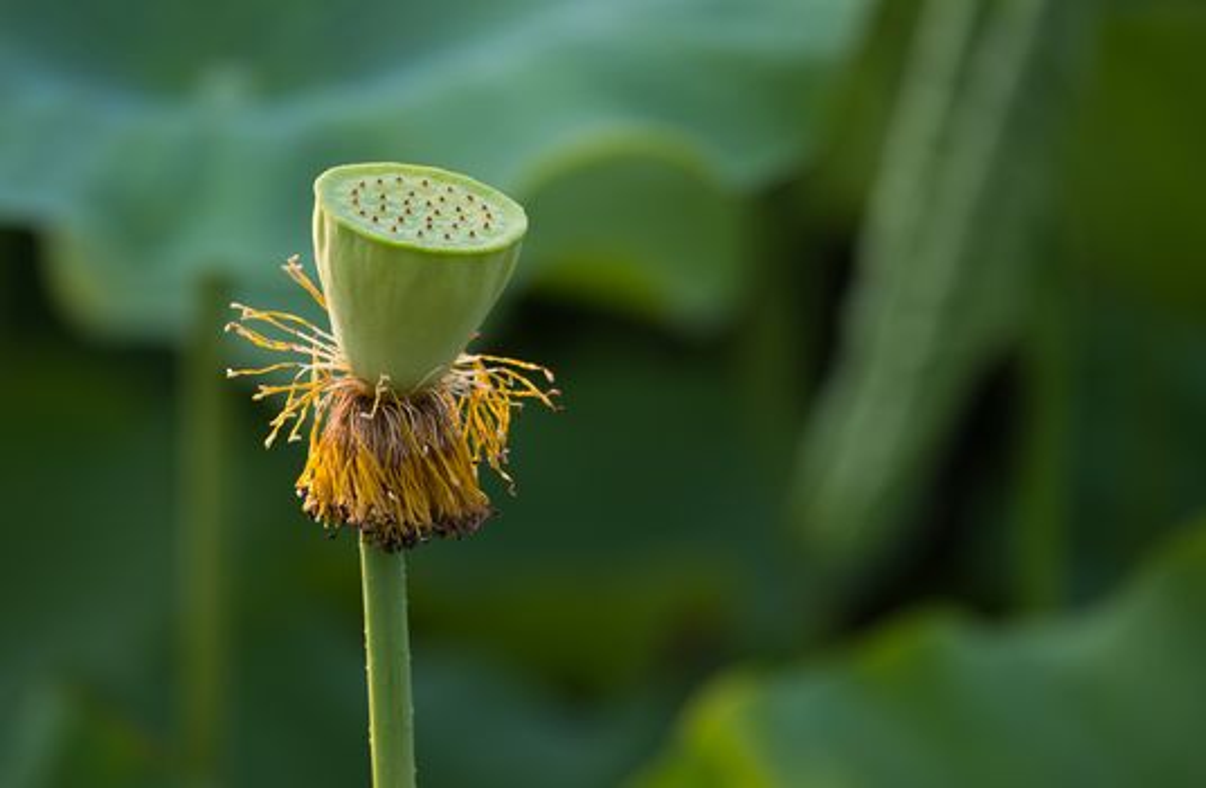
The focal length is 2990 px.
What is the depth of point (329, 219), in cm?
84.3
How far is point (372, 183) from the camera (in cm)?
87.2
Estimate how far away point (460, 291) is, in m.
0.852
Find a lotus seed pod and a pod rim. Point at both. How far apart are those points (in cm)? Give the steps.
Lotus seed pod: pixel (410, 264), depth ≈ 84.4 cm
Pod rim: pixel (435, 174), depth ≈ 88.0 cm
Offset across the image ≈ 2.8 cm
Depth offset = 88.0 - 84.4 = 3.6 cm
Total distance = √(offset across the image² + depth offset²) = √(2.8² + 3.6²) = 4.6 cm
